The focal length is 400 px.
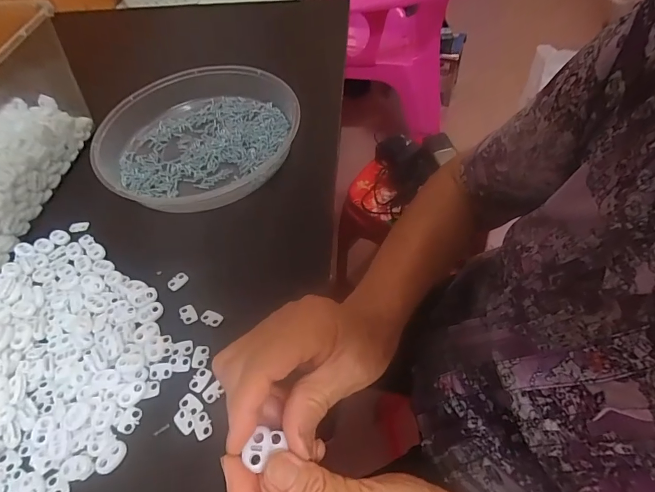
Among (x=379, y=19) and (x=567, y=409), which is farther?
(x=379, y=19)

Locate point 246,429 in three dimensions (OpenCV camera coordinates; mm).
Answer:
(-42, 95, 209)

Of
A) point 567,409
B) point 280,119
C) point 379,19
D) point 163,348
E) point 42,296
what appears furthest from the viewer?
point 379,19

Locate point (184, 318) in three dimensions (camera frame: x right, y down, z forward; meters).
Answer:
(-0.125, 0.063, 0.352)

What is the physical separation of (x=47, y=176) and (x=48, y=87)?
0.214 meters

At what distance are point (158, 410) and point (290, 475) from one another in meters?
0.155

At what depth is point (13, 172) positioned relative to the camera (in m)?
0.404

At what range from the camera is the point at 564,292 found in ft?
0.845

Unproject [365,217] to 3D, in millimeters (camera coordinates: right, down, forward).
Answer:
(78, -59, 821)

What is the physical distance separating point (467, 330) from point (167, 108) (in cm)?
46.2

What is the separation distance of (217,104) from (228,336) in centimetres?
33.4

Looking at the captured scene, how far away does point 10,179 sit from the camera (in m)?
0.400

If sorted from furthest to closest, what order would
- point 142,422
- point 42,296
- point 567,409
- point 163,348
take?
point 42,296 > point 163,348 > point 142,422 > point 567,409

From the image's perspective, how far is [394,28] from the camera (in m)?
1.340

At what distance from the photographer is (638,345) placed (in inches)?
8.56

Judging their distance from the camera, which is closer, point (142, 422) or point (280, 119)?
point (142, 422)

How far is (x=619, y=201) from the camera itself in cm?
22.6

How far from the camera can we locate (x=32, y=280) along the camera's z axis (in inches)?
15.10

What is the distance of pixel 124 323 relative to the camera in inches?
13.77

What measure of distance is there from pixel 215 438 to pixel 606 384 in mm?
259

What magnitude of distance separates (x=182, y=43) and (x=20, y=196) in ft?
1.754

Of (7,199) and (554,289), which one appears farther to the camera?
(7,199)

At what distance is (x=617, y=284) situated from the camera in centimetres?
21.5
